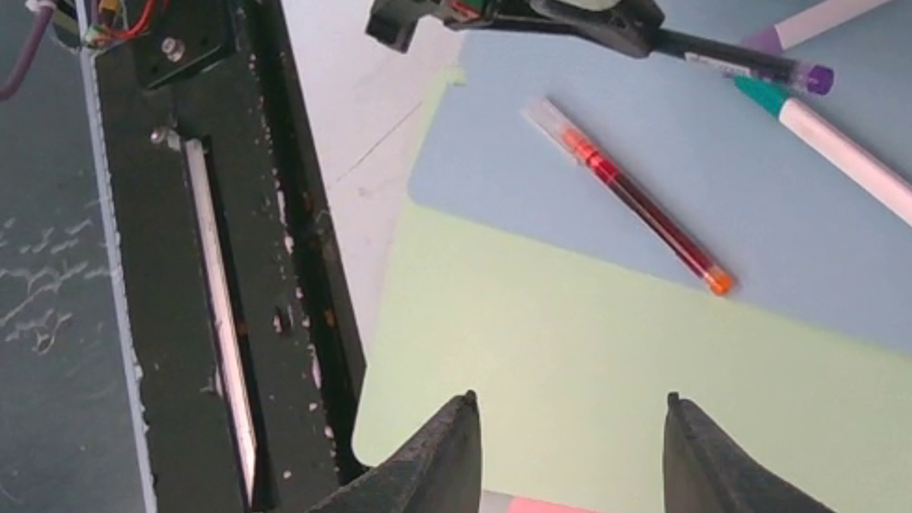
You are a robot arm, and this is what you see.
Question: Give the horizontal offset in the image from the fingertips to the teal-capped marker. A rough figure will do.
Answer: Right: 104mm

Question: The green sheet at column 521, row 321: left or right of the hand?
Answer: Left

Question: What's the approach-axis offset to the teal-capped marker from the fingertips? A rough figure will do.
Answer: About 207mm

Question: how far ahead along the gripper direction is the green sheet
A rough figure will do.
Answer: About 167mm

